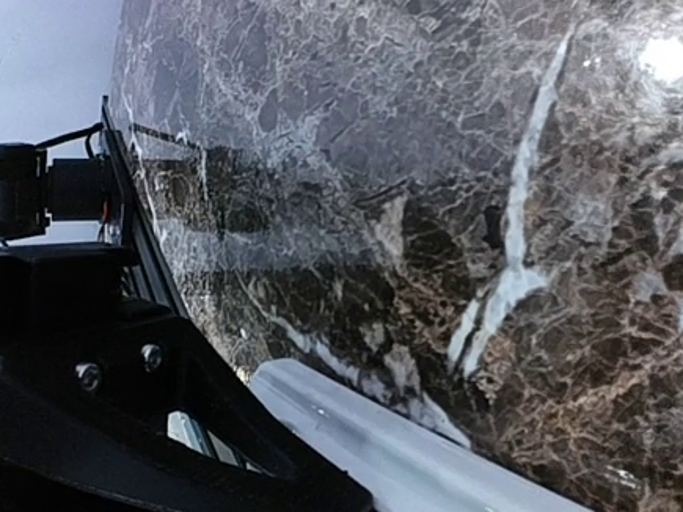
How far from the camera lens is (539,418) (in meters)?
0.092

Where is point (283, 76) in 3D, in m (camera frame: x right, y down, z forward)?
(-0.020, -0.063, 0.181)

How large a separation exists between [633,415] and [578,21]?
0.223 ft

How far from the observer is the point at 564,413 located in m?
0.088

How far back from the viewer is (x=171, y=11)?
0.331 m

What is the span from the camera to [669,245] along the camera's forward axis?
7.1 cm

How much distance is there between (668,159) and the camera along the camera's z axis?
0.232ft

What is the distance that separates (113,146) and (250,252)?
382mm

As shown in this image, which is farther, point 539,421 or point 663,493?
point 539,421

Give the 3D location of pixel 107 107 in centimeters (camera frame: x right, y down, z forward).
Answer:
(-28.5, -18.5, 60.2)

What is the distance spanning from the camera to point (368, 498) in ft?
0.326

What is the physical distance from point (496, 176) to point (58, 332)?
104mm

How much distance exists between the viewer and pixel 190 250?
0.917 feet

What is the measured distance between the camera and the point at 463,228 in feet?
0.359

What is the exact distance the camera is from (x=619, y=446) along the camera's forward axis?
7.7 cm

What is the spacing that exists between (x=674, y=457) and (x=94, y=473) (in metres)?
0.101

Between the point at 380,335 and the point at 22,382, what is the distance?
85 mm

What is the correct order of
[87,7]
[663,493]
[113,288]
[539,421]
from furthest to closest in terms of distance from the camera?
[87,7] → [113,288] → [539,421] → [663,493]

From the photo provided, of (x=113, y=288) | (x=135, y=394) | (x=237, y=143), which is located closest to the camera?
(x=135, y=394)

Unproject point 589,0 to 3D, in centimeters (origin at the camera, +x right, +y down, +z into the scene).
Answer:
(4.3, -4.5, 8.0)

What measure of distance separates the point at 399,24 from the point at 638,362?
0.095 m

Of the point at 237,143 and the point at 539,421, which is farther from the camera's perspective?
the point at 237,143

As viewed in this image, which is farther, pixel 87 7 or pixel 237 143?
pixel 87 7
